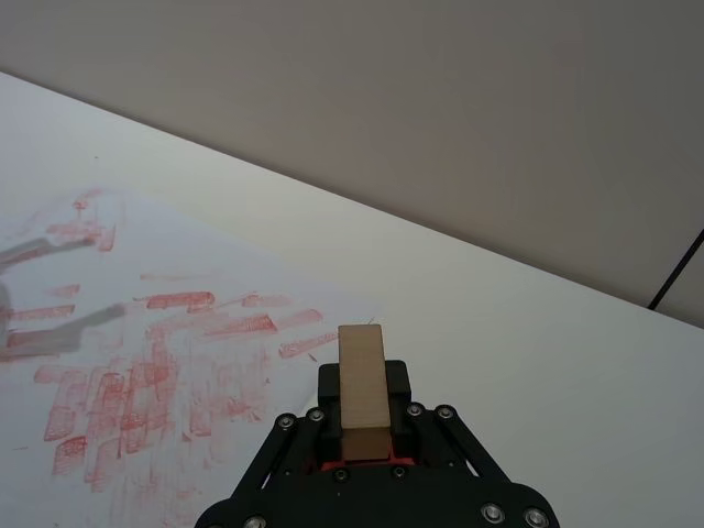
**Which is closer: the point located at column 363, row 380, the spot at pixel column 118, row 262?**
point located at column 363, row 380

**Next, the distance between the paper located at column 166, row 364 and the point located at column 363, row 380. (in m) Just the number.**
0.137

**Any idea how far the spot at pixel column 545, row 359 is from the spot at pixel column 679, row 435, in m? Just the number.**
0.079

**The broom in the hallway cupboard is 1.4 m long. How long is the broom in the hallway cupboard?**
1.4 m

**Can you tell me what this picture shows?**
A black gripper holds a small wooden block over a white table, beside a sheet of white paper covered in reddish smears, with a plain wall behind.

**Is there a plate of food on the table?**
No, there isn't.

